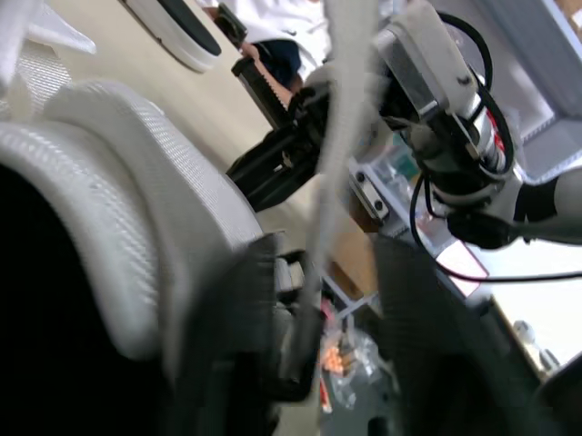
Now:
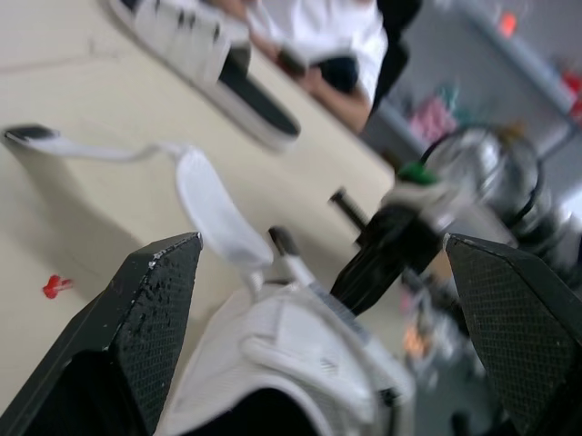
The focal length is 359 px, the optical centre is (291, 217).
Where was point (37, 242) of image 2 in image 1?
out of view
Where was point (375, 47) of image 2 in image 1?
[318, 46]
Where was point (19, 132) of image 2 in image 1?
out of view
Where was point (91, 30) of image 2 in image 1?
out of view
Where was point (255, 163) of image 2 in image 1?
[151, 54]
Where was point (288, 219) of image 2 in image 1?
[182, 116]
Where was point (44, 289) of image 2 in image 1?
out of view
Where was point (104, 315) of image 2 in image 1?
on the gripper
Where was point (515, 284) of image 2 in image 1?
on the gripper
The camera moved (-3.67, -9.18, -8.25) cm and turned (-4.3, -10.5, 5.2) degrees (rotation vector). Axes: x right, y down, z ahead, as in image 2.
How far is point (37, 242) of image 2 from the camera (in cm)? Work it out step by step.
Same point in image 1: out of view, so can't triangulate
Depth ≈ 18.0 cm
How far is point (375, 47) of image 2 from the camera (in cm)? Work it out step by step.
Same point in image 1: (318, 46)
Lens distortion: small
Corrected for the turn = (318, 46) rotated by (4.3, 10.5, -5.2) degrees = (370, 1)
Shift in y = 1 − 47 = -46 px
Pixels from centre = 1 − 217 = -216 px
Depth = (focal length × move down − pixels from centre × move ahead) / shift = (359 × (-9.18) − (-216) × (-8.25)) / (-46) = (-3295.62 − 1782) / (-46) = -5077.62 / (-46) = 110.4 cm
